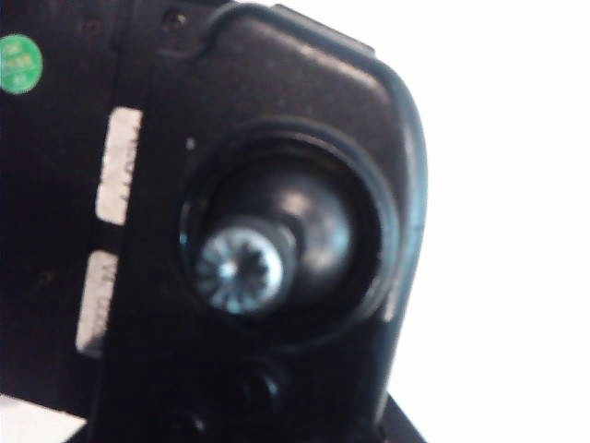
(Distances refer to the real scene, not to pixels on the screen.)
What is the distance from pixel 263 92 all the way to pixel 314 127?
0.01 meters

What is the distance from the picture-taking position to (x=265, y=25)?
0.08m

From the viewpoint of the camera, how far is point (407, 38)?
0.291ft

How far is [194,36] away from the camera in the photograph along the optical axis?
8.0 centimetres

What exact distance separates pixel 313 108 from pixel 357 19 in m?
0.03

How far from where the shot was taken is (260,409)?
0.08m

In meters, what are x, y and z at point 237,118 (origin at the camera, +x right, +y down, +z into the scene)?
(-0.011, -0.018, 0.074)

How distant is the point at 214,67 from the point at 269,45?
0.036 feet

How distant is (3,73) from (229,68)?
0.05 m

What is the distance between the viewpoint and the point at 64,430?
0.404 ft

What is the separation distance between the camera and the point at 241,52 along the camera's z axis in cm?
7.7

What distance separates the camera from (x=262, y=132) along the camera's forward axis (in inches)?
2.88

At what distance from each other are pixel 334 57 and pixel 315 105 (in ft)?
0.03

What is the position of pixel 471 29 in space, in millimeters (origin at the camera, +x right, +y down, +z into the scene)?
(35, -39, 87)

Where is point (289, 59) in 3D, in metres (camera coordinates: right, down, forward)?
(-0.002, -0.029, 0.076)

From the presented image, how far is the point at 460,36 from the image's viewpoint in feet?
0.29

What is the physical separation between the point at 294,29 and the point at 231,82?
1.6 centimetres

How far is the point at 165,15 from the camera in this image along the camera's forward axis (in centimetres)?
8.3
